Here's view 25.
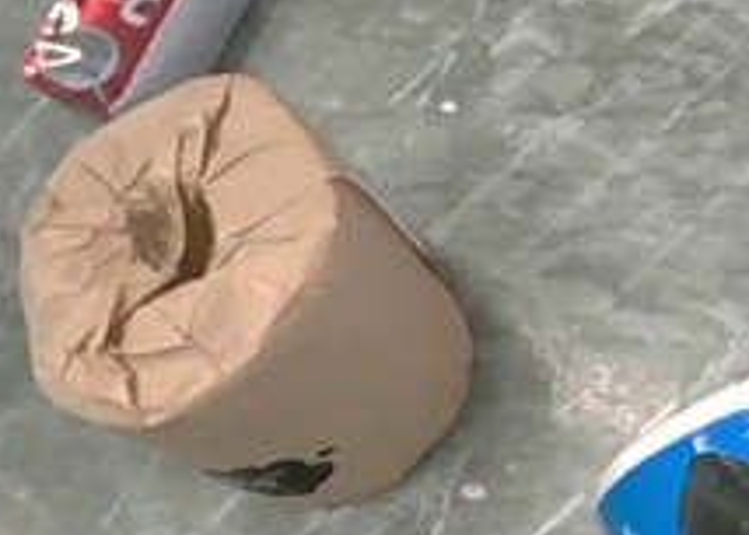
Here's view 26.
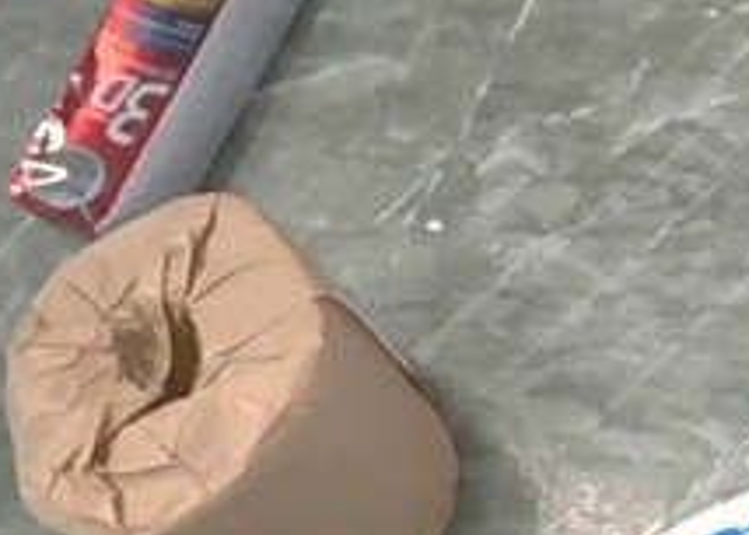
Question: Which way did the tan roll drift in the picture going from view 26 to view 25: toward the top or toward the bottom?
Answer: toward the top

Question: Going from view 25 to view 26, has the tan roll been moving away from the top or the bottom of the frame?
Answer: the top

